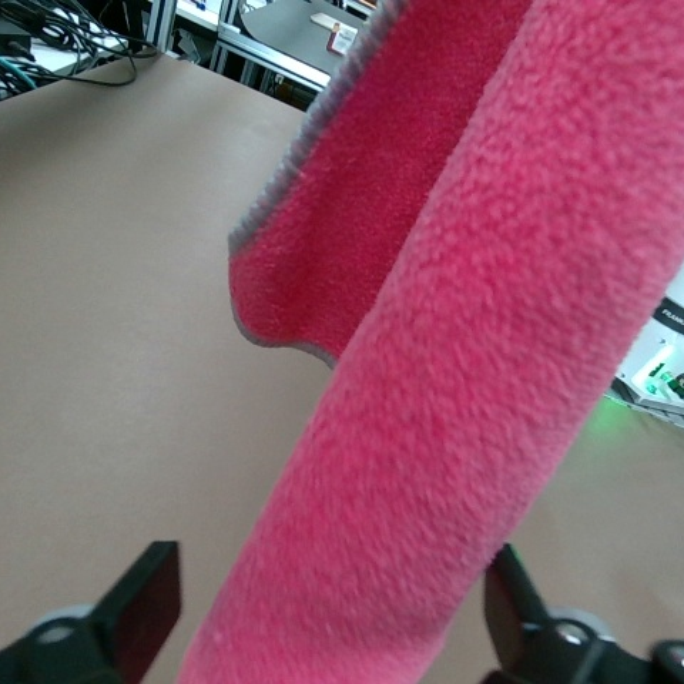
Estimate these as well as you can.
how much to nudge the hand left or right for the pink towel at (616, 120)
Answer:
The left/right gap between the gripper fingers and the pink towel at (616, 120) measures 2.2 inches to the right.
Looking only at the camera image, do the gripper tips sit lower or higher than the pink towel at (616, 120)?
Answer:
In the camera image, the gripper tips appear lower than the pink towel at (616, 120).
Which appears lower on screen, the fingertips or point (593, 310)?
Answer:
In the 2D image, the fingertips appear lower than point (593, 310).
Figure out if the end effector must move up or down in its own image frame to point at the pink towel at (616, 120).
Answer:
In the wrist camera image, pointing straight at the pink towel at (616, 120) requires the gripper to move up.
